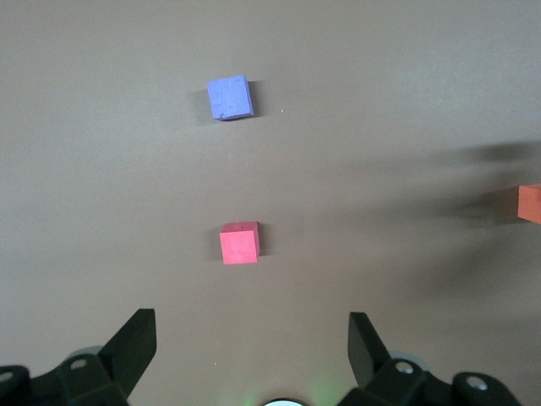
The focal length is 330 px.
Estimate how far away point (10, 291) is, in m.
0.668
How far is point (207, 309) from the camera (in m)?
0.662
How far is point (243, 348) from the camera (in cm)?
67.8
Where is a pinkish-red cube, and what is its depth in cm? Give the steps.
Location: (238, 244)
Edges: (221, 244), (259, 242)
Size in the image = sqrt((259 - 221)**2 + (244 - 242)**2) = 38 px
True size ~ 6.6 cm
Depth = focal length * true size / size in the image = 330 * 6.6 / 38 = 57.3 cm
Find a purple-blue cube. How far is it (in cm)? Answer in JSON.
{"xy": [229, 96], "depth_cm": 51.6}
